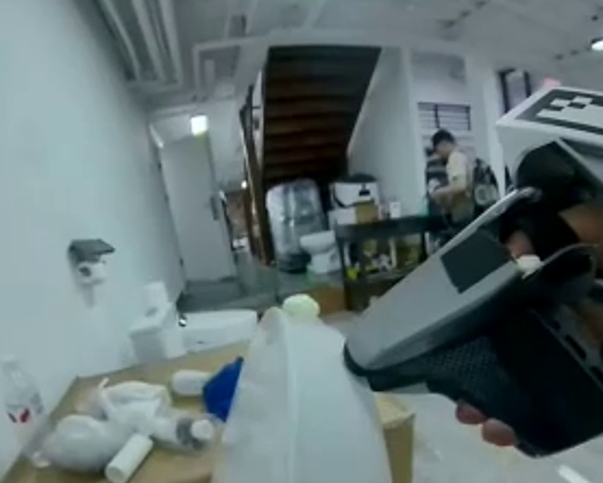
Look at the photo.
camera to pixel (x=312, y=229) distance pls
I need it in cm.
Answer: 409 cm
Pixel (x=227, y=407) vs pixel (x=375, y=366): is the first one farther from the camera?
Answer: Yes
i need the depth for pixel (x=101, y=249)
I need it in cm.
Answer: 126 cm
